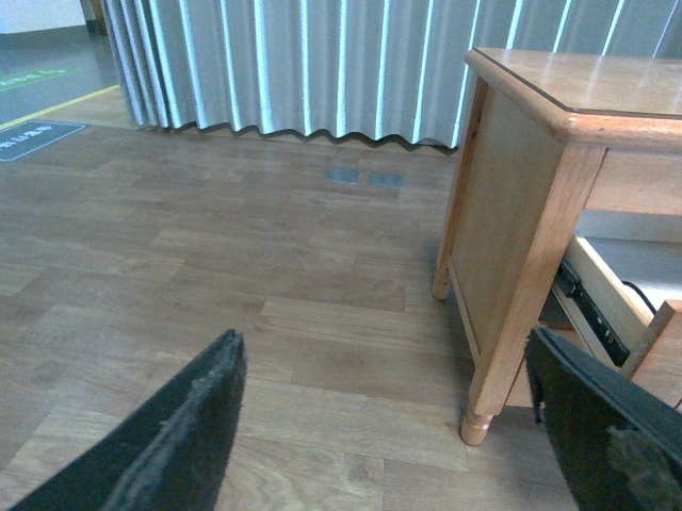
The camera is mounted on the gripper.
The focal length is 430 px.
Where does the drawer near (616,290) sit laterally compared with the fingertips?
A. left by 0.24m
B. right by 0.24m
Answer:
B
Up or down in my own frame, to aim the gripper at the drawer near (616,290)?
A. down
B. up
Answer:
A
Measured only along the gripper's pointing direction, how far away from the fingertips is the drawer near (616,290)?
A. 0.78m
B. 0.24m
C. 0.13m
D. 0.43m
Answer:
B
